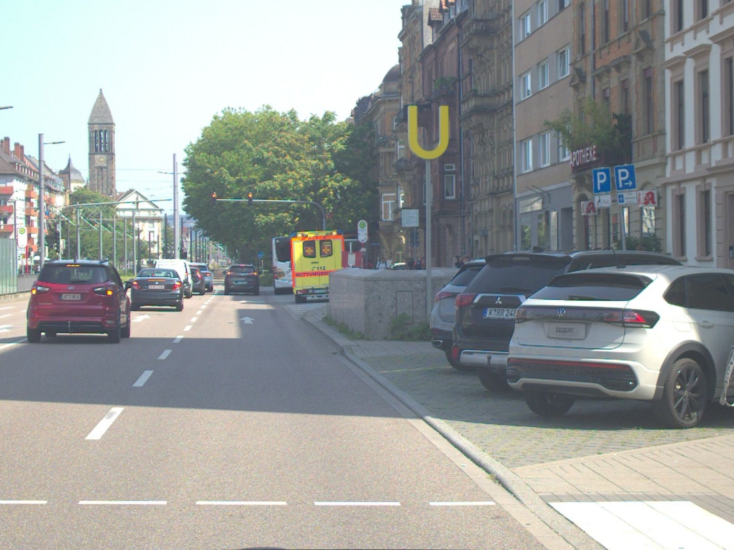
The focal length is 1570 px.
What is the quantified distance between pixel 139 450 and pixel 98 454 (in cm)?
52

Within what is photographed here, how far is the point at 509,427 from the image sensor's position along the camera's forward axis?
14277mm

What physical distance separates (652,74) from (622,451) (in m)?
41.6

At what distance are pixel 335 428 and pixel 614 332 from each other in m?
2.66

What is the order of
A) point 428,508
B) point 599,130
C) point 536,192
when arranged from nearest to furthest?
point 428,508 < point 599,130 < point 536,192

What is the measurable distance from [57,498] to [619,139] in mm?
45445

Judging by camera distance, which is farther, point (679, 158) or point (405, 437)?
point (679, 158)

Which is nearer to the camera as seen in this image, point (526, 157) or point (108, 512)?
point (108, 512)

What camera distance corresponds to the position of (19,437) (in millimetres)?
13150

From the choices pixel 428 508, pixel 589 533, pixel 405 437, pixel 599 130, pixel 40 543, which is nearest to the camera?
pixel 40 543

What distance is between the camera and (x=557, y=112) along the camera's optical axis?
69677mm

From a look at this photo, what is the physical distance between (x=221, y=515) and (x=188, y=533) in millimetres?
586

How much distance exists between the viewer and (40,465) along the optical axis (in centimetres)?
1135

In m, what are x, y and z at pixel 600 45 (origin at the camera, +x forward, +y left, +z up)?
(60.02, -8.89, 8.69)

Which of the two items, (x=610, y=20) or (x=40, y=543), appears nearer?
(x=40, y=543)

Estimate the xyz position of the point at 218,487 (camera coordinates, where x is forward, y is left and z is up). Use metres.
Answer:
(10.40, 0.99, -1.40)

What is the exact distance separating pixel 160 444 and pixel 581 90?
174 feet

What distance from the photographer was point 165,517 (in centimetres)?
916

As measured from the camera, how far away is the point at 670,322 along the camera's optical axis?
1403 cm

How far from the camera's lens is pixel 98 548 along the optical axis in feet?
26.9

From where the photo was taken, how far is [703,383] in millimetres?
14283

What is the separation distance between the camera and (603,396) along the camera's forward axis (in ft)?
46.9

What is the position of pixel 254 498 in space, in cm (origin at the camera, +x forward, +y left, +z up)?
(976, 70, -138)
